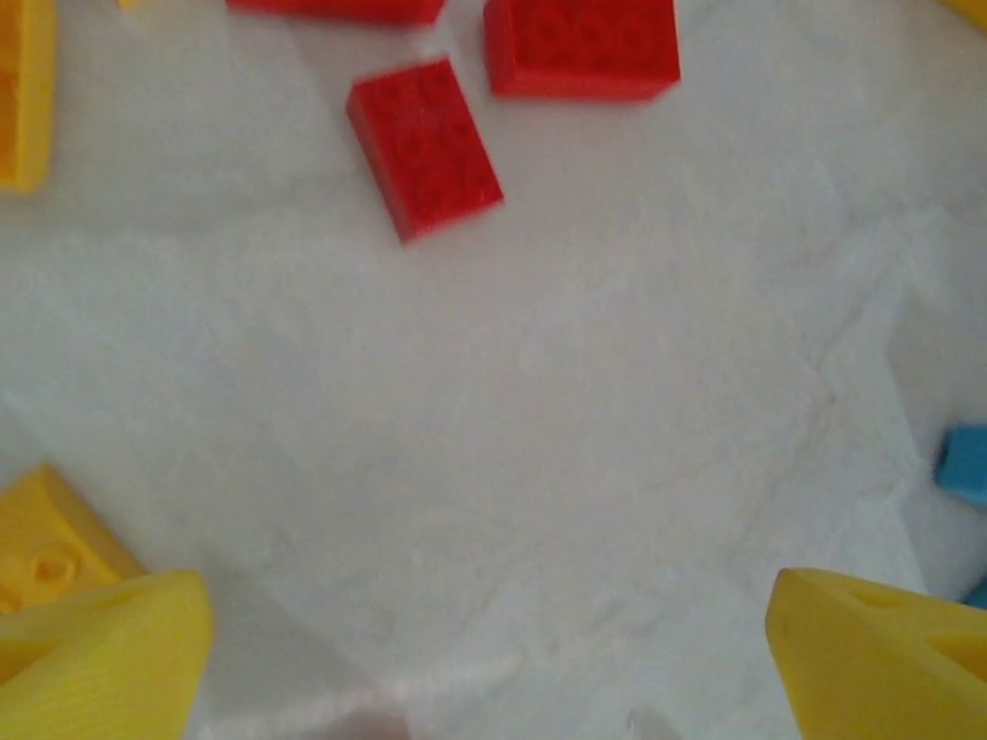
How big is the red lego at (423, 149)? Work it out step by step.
Physical span ≈ 4.6 cm
Opposite edges: (392, 72), (452, 220)
Span in pixels = √((452 - 392)² + (220 - 72)²) = 160 px
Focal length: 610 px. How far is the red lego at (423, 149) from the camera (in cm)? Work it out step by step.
Distance from the camera = focal length · physical span / span in pixels = 610 · 4.6 / 160 = 17.5 cm
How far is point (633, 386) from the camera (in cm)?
22.8
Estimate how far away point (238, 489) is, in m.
0.181
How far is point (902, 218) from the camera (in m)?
0.277
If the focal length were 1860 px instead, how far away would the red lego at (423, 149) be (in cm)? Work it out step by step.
Distance from the camera = focal length · physical span / span in pixels = 1860 · 4.6 / 160 = 53.5 cm
